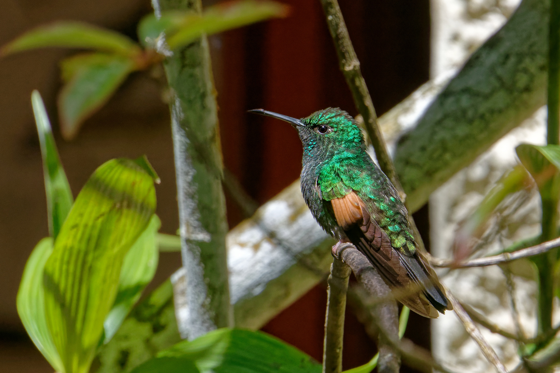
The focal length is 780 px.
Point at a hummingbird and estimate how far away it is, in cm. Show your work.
Pixel: (363, 206)
Endpoints: (262, 109), (435, 317)
Apparent size = sqrt((435 - 262)^2 + (317 - 109)^2) = 271 px
Actual size ≈ 8.8 cm
Depth = focal length * actual size / apparent size = 780 * 8.8 / 271 = 25.3 cm
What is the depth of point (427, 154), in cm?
31.1
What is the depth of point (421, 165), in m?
0.311
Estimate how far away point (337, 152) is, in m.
0.279
